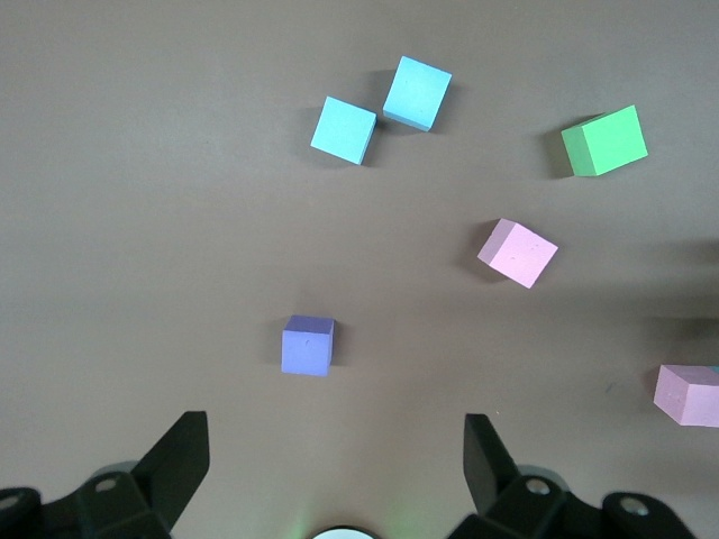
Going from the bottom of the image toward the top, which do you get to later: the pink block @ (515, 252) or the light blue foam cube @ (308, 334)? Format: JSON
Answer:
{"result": "the pink block"}
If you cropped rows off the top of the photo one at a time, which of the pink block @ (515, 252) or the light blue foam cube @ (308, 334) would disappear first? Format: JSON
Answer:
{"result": "the pink block"}
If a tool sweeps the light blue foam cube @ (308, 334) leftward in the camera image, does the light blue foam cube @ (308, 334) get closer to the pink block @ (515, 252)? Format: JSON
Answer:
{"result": "no"}
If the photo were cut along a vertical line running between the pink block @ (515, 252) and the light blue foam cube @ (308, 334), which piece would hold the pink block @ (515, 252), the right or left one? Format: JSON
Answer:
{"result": "right"}
